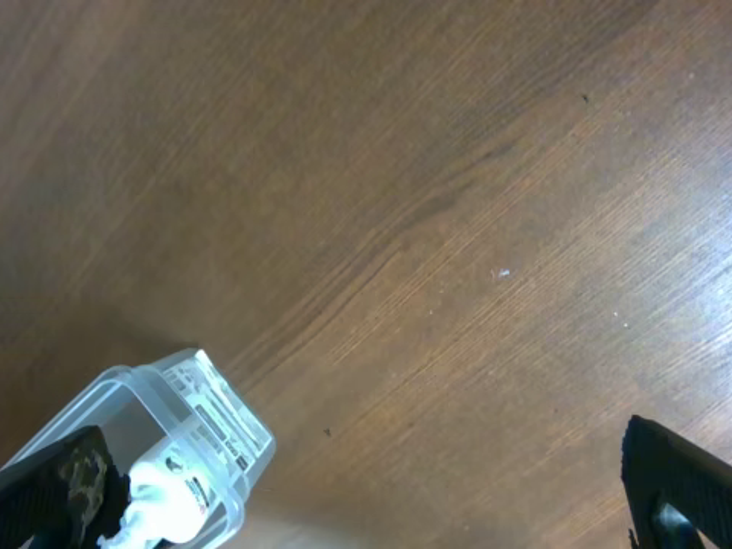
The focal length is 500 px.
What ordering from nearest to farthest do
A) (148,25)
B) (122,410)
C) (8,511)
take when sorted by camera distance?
1. (8,511)
2. (122,410)
3. (148,25)

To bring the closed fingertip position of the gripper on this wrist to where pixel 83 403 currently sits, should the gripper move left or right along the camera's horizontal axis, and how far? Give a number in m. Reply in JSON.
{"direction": "left", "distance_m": 0.182}

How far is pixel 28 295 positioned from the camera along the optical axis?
0.432 meters

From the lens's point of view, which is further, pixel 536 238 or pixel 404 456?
pixel 404 456

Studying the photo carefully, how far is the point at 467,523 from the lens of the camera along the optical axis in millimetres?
382

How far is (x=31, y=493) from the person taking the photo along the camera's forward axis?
71 millimetres

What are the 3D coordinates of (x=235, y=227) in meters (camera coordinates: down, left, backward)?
(-0.036, 0.102, -0.384)

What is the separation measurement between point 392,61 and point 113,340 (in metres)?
0.324

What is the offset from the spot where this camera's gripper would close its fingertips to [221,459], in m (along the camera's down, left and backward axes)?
(0.090, 0.093, -0.233)

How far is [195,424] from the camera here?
0.329 meters

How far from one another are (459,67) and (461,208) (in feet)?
0.309

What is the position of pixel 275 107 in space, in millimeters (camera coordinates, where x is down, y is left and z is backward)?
(-124, 67, -364)

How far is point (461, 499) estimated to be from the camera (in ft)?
1.247

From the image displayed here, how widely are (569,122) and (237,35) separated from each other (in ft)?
0.800

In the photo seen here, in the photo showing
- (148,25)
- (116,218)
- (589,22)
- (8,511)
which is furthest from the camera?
(116,218)

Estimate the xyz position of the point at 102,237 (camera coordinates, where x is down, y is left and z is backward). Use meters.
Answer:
(-0.032, 0.223, -0.408)

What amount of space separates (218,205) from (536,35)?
10.02 inches

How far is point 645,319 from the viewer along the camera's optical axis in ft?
1.104

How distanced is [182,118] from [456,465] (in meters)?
0.341

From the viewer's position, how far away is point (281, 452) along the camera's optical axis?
405 millimetres

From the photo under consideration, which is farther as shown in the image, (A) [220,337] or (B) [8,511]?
(A) [220,337]

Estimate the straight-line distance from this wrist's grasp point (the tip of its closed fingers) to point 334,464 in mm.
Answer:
325

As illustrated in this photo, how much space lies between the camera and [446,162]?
346mm

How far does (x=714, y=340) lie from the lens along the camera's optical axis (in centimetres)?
33.0

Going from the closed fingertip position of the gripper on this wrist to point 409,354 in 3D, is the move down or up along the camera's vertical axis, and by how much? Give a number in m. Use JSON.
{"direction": "down", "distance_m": 0.025}

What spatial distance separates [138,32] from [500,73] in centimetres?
27.7

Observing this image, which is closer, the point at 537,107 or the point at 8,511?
the point at 8,511
